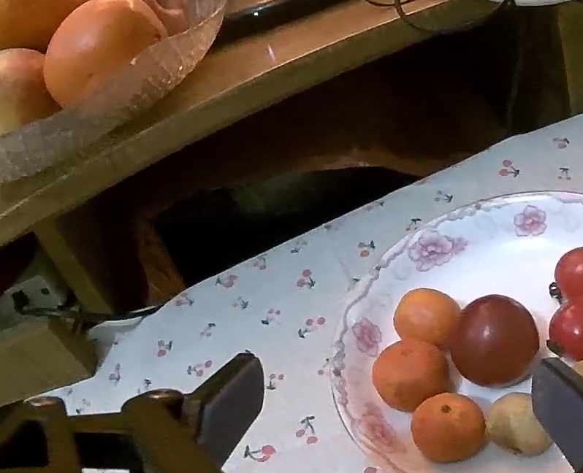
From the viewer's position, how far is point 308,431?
0.271 metres

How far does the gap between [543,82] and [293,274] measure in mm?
250

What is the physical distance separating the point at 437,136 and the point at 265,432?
28.2cm

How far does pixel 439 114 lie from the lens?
456 mm

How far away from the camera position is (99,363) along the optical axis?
1.273 ft

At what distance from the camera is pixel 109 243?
0.428 meters

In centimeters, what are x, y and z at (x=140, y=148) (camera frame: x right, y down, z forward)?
(-9.6, -5.4, 32.9)

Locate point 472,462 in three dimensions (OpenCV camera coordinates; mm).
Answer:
(74, 98, 209)

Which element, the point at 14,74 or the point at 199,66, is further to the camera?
the point at 199,66

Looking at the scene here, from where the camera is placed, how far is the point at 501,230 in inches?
11.41

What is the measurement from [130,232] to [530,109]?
35.4 centimetres

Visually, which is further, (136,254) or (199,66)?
(136,254)

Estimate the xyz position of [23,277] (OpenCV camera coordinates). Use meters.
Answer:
(-0.218, 0.032, 0.401)

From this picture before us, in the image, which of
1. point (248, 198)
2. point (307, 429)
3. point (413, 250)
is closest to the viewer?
point (307, 429)

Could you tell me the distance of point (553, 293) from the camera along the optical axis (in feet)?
0.818

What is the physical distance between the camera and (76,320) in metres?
0.408

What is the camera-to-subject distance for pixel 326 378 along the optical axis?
0.963 ft

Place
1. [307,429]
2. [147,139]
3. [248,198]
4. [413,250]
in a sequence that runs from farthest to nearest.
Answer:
[248,198] > [147,139] > [413,250] > [307,429]

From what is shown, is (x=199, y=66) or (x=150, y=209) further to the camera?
(x=150, y=209)

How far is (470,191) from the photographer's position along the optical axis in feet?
1.152

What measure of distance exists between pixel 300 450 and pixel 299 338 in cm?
7.8

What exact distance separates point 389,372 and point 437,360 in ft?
0.073

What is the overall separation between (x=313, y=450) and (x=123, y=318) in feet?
0.613
